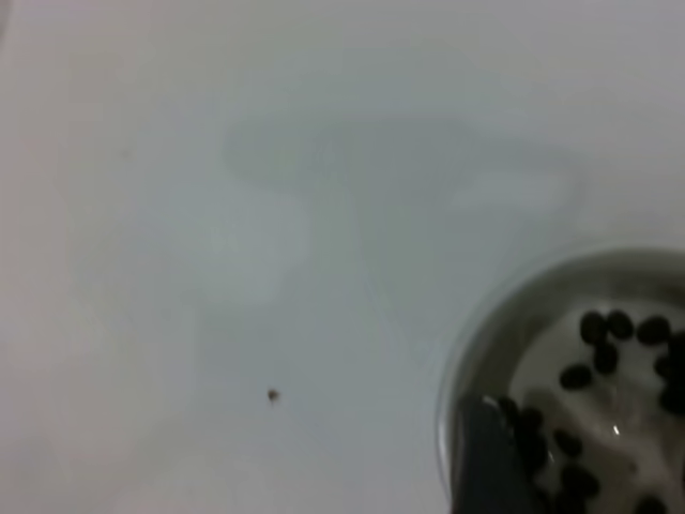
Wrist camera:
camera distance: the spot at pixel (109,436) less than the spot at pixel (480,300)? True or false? False
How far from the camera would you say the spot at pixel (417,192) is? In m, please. About 0.246 m
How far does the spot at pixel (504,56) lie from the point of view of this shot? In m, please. About 0.245 m
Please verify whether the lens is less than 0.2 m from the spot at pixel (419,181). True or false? False
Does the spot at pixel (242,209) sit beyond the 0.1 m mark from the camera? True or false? True
